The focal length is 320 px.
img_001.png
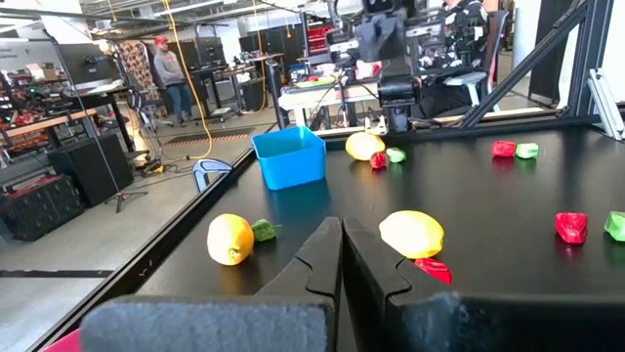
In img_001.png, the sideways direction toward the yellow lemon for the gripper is right.
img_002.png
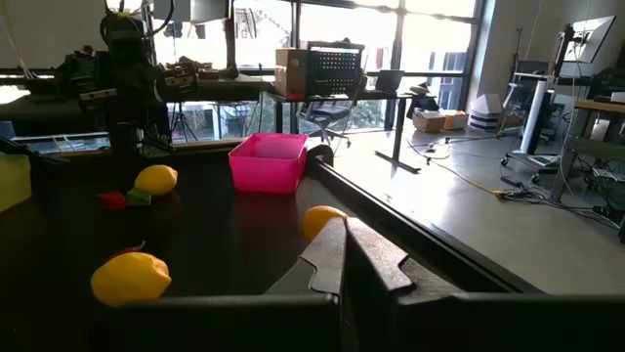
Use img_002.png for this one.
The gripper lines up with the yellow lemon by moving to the left.
